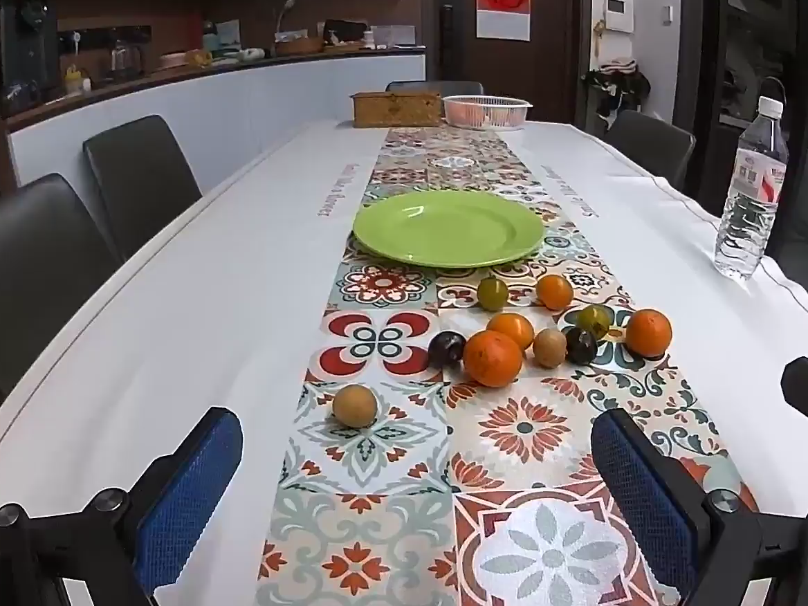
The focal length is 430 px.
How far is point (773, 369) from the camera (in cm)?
27.9
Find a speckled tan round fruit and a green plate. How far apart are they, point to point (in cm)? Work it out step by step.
Speckled tan round fruit: at (353, 405), depth ≈ 25.0 cm
Green plate: at (454, 230), depth ≈ 50.5 cm
Gap in the image plane ≈ 16.4 cm
Depth gap = 50.5 − 25.0 = 25.5 cm
Distance = √(gap in the image plane² + depth gap²) = √(16.4² + 25.5²) = 30.3 cm
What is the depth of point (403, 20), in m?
2.01
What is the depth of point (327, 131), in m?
1.15
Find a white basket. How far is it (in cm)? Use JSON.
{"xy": [469, 112], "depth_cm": 112.5}
